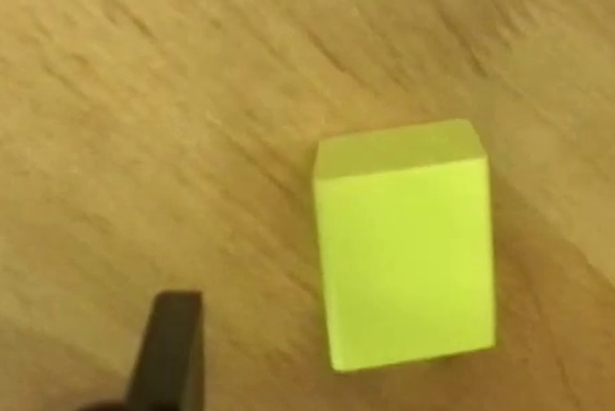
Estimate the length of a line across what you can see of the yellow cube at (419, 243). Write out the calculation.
Real size: about 2.8 cm
Edges: (320, 252), (492, 237)
Size in pixels = sqrt((492 - 320)^2 + (252 - 237)^2) = 173 px
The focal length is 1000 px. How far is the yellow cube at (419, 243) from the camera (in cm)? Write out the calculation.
Distance from the camera = focal length * real size / size in pixels = 1000 * 2.8 / 173 = 16.2 cm
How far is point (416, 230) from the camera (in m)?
0.160
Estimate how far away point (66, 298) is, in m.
0.187
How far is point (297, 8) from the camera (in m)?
0.176
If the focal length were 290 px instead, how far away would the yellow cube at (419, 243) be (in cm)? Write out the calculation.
Distance from the camera = focal length * real size / size in pixels = 290 * 2.8 / 173 = 4.7 cm
